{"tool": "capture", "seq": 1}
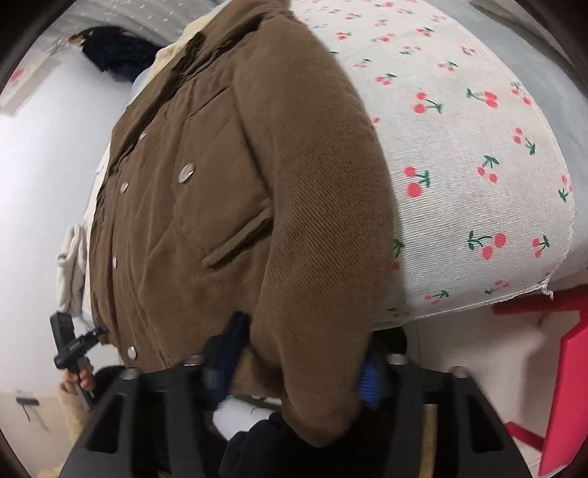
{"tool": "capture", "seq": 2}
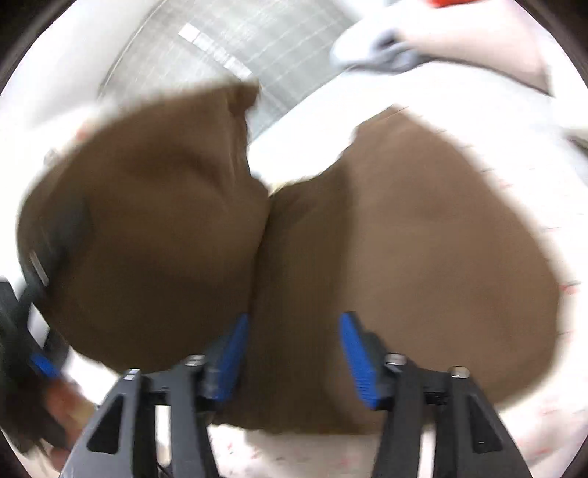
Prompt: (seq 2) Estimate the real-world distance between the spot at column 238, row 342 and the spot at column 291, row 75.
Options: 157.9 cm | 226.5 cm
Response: 226.5 cm

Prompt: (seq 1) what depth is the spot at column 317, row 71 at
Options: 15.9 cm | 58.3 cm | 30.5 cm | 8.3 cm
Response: 8.3 cm

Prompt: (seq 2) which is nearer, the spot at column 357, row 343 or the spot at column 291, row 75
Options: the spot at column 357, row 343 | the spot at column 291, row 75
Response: the spot at column 357, row 343

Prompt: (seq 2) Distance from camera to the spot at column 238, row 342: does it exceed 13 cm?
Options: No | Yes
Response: No

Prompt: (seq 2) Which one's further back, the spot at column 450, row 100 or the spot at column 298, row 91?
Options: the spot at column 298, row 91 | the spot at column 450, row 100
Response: the spot at column 298, row 91

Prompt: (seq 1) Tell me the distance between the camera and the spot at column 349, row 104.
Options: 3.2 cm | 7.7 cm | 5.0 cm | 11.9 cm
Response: 7.7 cm

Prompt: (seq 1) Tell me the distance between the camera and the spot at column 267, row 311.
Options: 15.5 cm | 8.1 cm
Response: 8.1 cm

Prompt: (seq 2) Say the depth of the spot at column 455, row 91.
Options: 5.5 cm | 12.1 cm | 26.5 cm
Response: 26.5 cm

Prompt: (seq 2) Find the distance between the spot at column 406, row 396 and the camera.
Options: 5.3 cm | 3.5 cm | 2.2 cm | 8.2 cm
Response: 5.3 cm

